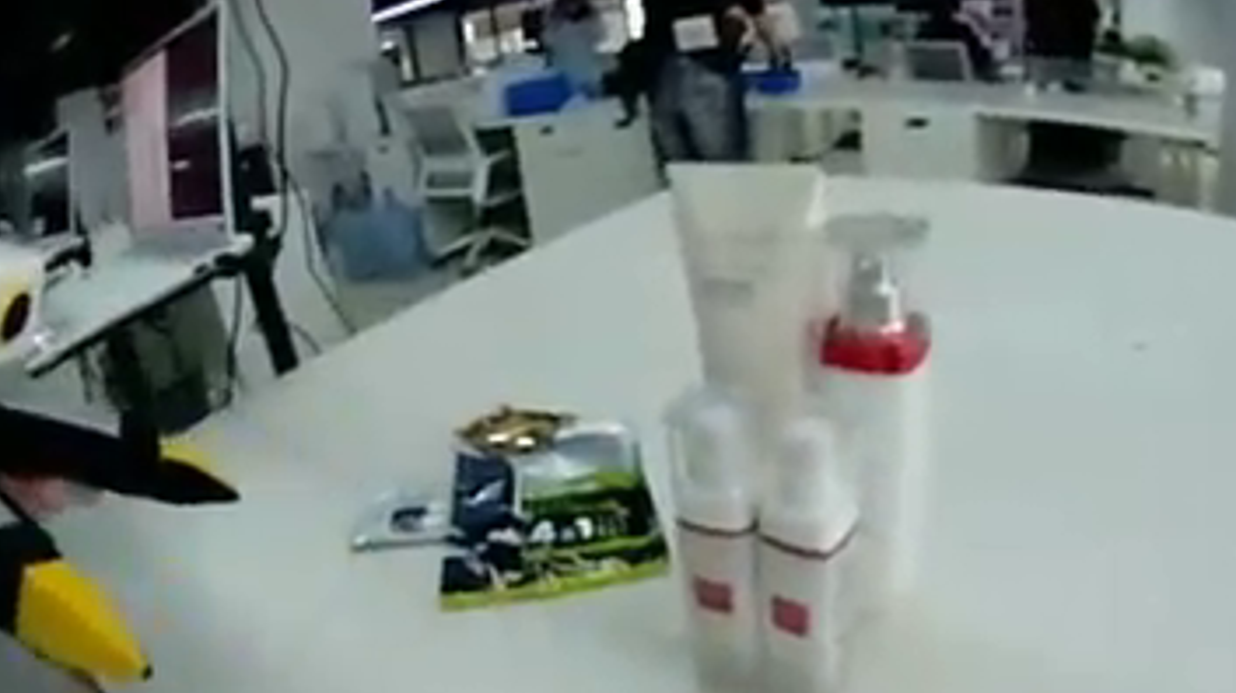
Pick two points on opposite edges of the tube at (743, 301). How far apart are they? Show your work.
Real span ≈ 4.7 cm
Edge pixels: (691, 301), (814, 301)
Span in pixels = 814 - 691 = 123 px
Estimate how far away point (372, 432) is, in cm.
52.4
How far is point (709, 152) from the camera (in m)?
2.43
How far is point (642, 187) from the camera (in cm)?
282.4
